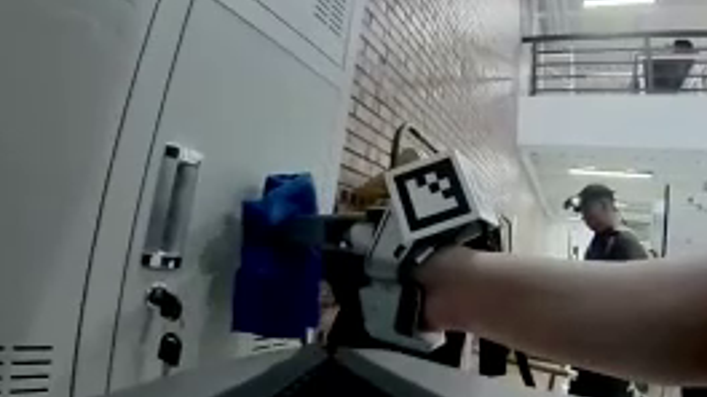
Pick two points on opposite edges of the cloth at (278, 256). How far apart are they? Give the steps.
Real size ≈ 7.9 cm
Edge pixels: (239, 255), (319, 258)
Size in pixels = √((319 − 239)² + (258 − 255)²) = 80 px
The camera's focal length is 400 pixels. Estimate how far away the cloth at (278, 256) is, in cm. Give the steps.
Depth = focal length × real size / size in pixels = 400 × 7.9 / 80 = 39.5 cm
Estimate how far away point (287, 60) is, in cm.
46.3
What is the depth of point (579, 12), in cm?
480.2
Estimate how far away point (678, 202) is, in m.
3.69
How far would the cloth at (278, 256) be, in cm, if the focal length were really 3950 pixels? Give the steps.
Depth = focal length × real size / size in pixels = 3950 × 7.9 / 80 = 390.1 cm
